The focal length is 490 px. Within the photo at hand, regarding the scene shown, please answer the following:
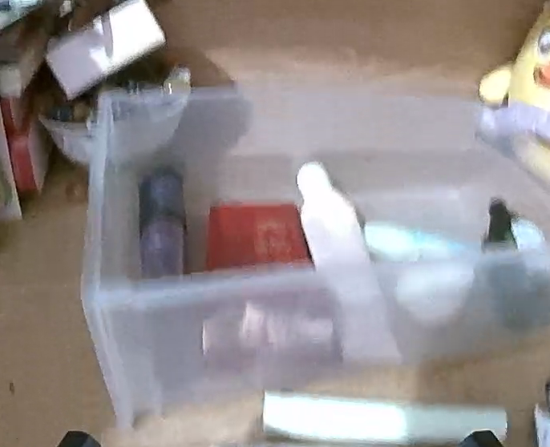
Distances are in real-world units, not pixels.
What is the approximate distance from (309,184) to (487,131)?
13.6cm

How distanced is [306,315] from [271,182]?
159 millimetres

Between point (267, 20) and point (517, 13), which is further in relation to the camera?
point (517, 13)

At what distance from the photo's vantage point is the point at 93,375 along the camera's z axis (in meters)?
0.204

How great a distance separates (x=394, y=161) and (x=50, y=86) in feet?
0.778

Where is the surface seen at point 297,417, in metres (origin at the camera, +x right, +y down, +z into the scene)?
(0.009, 0.076, 0.184)

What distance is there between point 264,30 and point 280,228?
187 mm

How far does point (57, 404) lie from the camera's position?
0.189 m

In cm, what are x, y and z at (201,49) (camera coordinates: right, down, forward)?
(-5.8, -14.1, 37.6)

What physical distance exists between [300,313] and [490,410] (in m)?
0.101

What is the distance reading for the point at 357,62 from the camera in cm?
41.5

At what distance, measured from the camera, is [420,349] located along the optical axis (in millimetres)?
215

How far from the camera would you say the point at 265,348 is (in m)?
0.180

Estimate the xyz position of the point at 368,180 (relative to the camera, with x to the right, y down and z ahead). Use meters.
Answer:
(0.065, -0.031, 0.341)

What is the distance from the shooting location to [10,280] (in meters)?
0.248

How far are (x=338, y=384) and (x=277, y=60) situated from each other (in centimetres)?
28.0

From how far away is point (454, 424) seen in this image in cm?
18.4

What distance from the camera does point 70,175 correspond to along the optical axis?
329mm

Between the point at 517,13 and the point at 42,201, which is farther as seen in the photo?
the point at 517,13

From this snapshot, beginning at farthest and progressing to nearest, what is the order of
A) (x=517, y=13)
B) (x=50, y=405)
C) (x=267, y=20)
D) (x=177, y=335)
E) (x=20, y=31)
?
1. (x=517, y=13)
2. (x=267, y=20)
3. (x=20, y=31)
4. (x=50, y=405)
5. (x=177, y=335)

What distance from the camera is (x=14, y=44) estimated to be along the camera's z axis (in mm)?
240

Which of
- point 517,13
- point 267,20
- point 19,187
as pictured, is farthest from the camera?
point 517,13
